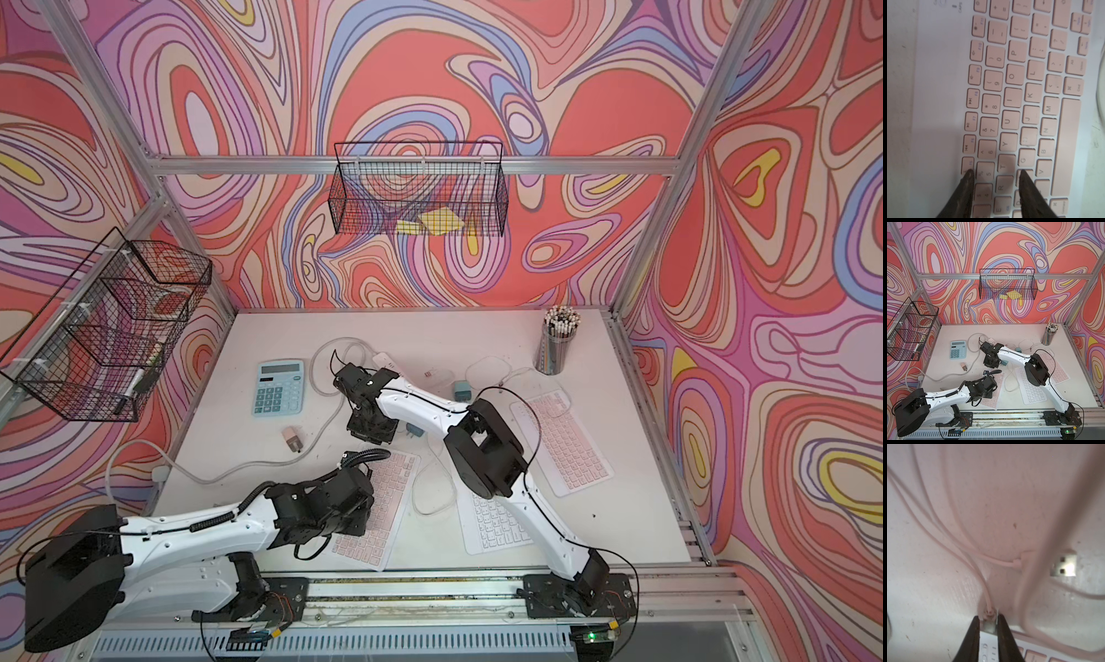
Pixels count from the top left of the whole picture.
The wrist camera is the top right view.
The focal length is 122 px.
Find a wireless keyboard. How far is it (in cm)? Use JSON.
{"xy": [937, 94], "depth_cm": 8.9}
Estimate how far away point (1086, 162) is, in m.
0.113
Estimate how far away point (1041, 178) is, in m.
0.101
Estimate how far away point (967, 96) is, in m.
0.090
